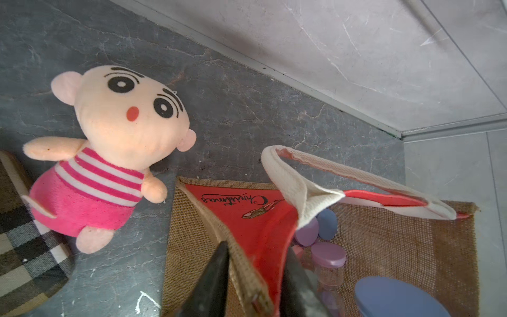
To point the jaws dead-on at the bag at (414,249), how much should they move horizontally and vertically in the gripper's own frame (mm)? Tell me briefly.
Go 178 millimetres right and 89 millimetres down.
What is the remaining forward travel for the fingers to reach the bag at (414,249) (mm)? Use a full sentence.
In the pointing direction, the distance still to close between the jaws and the bag at (414,249) is 66 millimetres.
